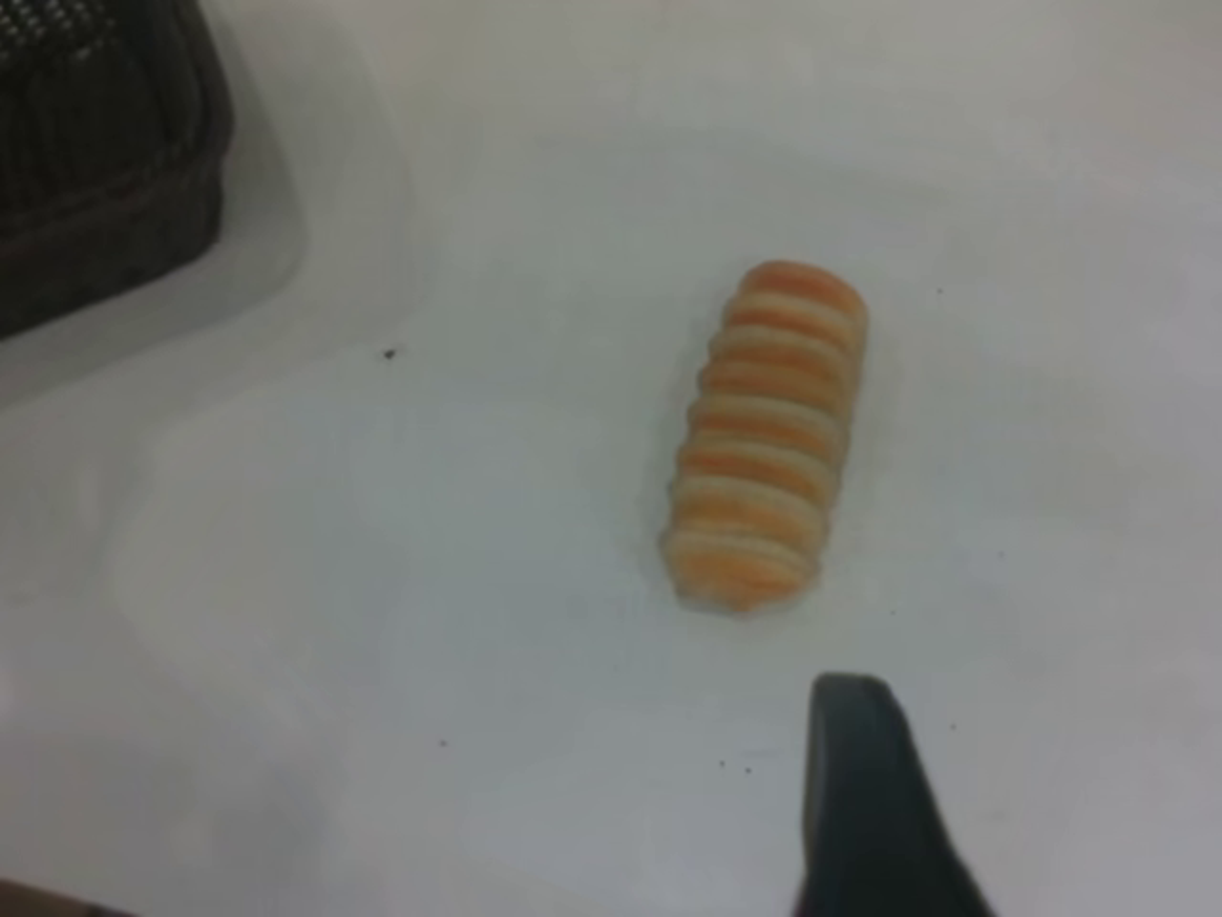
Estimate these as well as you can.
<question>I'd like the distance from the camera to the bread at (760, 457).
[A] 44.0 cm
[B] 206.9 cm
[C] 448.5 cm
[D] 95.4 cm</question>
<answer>A</answer>
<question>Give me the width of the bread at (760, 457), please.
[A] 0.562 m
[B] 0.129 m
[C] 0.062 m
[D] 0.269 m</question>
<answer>C</answer>
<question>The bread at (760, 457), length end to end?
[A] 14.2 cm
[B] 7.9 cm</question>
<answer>A</answer>
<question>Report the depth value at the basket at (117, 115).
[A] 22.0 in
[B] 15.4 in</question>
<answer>A</answer>
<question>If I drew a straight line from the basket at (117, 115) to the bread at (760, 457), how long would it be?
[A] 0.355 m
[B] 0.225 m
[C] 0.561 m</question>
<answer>A</answer>
